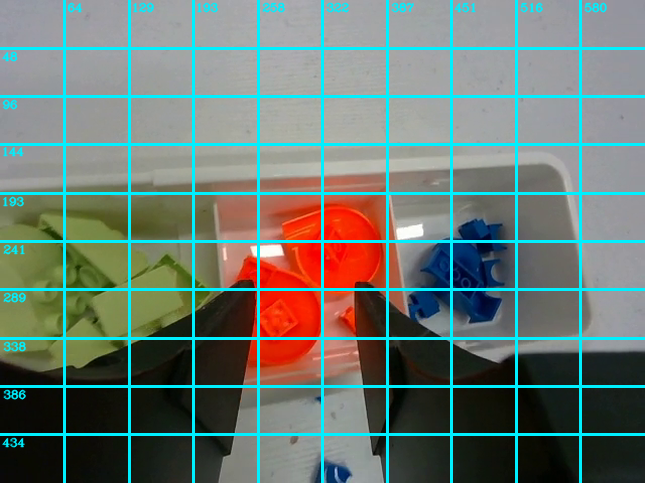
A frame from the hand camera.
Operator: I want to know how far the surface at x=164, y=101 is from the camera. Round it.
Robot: The depth is 9 inches.
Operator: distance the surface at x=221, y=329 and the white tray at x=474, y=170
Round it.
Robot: I'd say 6 inches.
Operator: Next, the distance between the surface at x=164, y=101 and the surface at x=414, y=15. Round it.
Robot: Approximately 7 inches.
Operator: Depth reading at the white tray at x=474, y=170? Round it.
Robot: About 8 inches from the camera.
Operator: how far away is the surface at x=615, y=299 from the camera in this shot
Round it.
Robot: Maybe 11 inches.
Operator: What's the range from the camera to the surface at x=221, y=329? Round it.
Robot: Looks like 4 inches.
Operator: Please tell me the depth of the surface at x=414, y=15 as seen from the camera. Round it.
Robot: The depth is 11 inches.
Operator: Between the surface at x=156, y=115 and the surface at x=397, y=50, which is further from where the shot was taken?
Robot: The surface at x=397, y=50, it's more distant.
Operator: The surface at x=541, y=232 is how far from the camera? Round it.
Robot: Maybe 8 inches.
